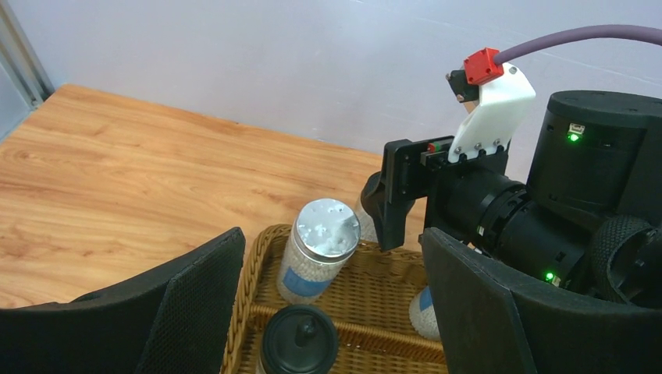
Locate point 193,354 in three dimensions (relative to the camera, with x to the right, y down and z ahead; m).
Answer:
(-0.040, 0.046, 0.092)

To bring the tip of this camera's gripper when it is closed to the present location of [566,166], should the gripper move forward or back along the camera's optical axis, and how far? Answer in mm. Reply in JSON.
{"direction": "forward", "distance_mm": 26}

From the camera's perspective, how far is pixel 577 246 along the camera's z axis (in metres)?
0.186

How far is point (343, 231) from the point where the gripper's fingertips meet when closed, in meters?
0.141

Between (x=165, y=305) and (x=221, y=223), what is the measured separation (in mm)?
386

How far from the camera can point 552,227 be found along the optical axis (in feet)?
0.655

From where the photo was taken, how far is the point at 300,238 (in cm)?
27.8

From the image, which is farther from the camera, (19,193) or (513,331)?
(19,193)

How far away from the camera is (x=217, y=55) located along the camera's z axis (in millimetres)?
471

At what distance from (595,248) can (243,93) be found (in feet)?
1.567

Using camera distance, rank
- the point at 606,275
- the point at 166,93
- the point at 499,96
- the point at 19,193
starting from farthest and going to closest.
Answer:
1. the point at 166,93
2. the point at 19,193
3. the point at 499,96
4. the point at 606,275

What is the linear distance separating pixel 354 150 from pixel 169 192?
29.4cm

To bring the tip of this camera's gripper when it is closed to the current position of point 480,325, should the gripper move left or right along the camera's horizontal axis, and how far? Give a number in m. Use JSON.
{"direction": "right", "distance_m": 0.041}

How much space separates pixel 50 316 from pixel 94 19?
552mm

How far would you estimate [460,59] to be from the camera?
1.448ft

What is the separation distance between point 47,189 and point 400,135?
0.495 meters

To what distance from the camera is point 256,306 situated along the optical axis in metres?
0.331

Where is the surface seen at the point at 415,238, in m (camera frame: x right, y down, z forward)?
(0.116, 0.071, 0.496)

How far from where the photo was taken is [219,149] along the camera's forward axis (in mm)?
518

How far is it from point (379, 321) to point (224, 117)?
39.6 centimetres

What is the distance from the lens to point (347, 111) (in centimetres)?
52.3

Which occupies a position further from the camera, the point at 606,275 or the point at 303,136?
the point at 303,136

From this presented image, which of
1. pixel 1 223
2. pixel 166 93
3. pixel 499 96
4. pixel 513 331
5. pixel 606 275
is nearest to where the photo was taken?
pixel 513 331

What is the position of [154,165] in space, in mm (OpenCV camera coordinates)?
(-258, -35, 476)

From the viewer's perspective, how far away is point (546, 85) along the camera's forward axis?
457mm

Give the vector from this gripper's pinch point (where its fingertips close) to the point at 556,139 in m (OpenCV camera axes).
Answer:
(0.117, -0.045, 0.028)

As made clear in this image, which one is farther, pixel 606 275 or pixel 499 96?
pixel 499 96
